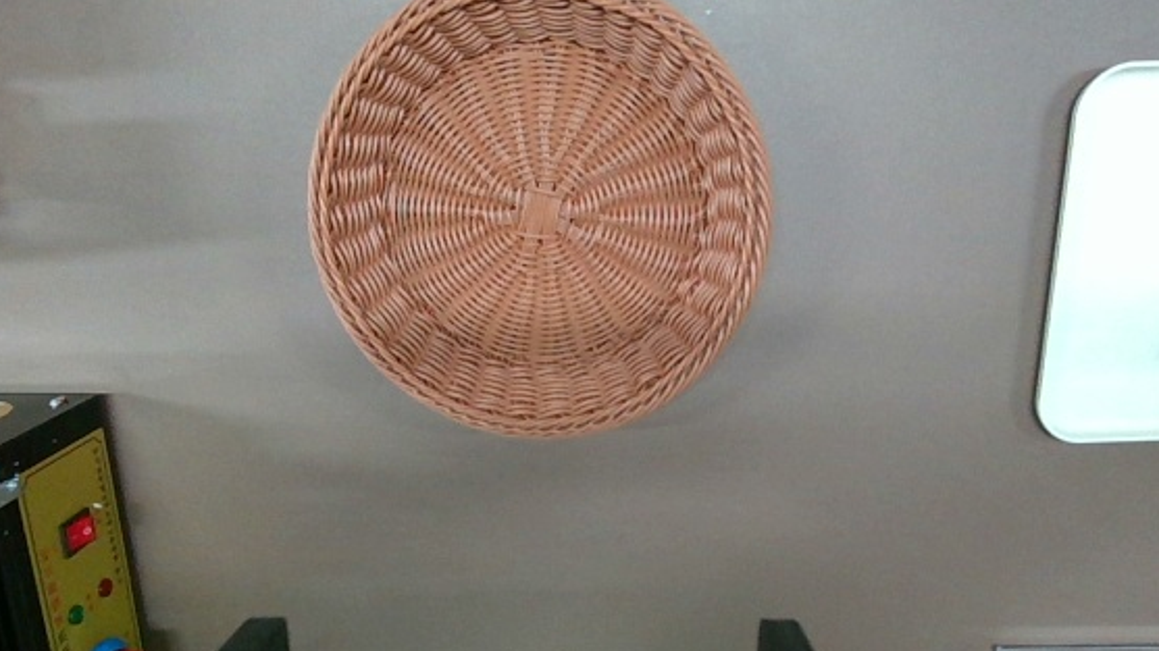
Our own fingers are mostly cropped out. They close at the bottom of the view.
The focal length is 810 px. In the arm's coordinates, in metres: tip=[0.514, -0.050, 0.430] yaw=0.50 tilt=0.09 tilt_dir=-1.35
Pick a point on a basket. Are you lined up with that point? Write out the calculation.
Basket: pixel (539, 198)
Going straight down, the gripper lands at: (583, 302)
Gap right in the picture ≈ -0.029 m
Gap up in the picture ≈ 0.073 m
Picture right, in the arm's axes = (cos(yaw), sin(yaw)) = (cos(0.50), sin(0.50)) = (0.878, 0.479)
Picture up, in the arm's axes = (-sin(yaw), cos(yaw)) = (-0.479, 0.878)
Move = gap right × picture right + gap up × picture up = -0.029 × (0.878, 0.479) + 0.073 × (-0.479, 0.878) = (-0.060, 0.050) m
Goal = tip + move = (0.514, -0.050) + (-0.060, 0.050) = (0.454, 0.000) m
Length of the move = √((-0.060)² + 0.050²) = 0.078 m
Lined up (within 0.02 m)? 0.078 ≥ 0.02, so no
